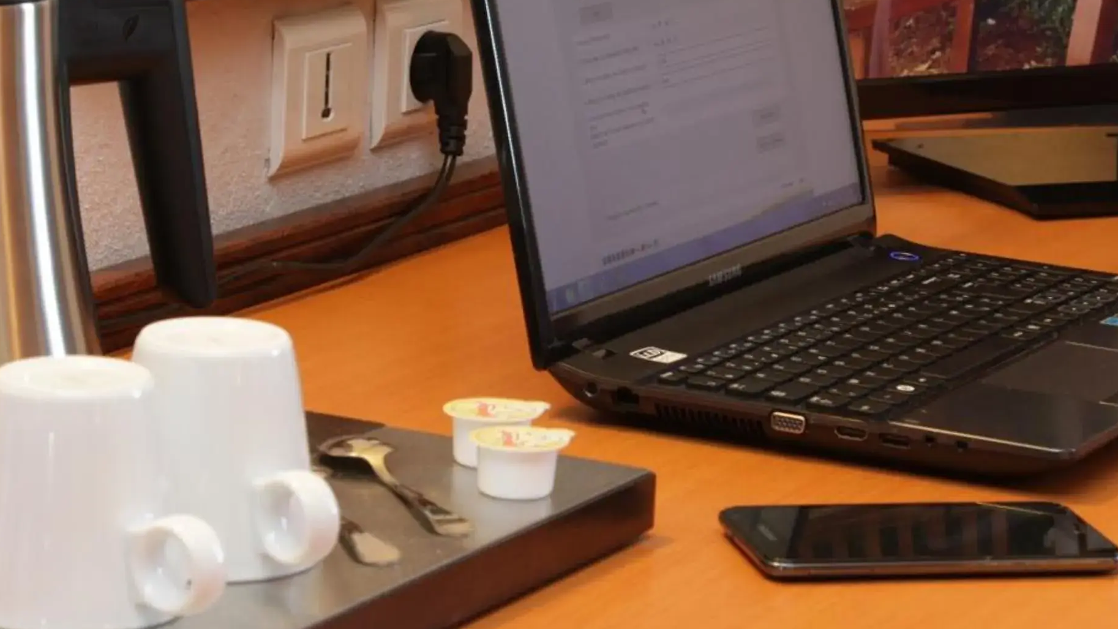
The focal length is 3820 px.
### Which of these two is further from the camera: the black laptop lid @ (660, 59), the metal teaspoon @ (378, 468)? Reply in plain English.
That's the black laptop lid.

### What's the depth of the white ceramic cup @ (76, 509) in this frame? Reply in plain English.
Estimated at 1.28 m.

